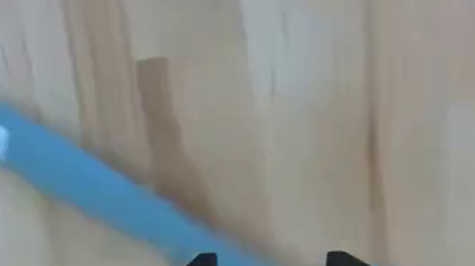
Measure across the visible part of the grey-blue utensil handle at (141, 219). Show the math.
True size: about 1.9 cm
Edges: (132, 235), (158, 193)
Size in pixels = sqrt((158 - 132)^2 + (235 - 193)^2) = 49 px
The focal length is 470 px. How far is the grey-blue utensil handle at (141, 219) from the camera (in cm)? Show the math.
Depth = focal length * true size / size in pixels = 470 * 1.9 / 49 = 18.2 cm
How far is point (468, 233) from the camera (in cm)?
16.3
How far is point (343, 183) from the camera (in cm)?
17.0
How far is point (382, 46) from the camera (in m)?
0.158
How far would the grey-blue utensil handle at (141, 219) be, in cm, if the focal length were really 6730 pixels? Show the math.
Depth = focal length * true size / size in pixels = 6730 * 1.9 / 49 = 261.0 cm
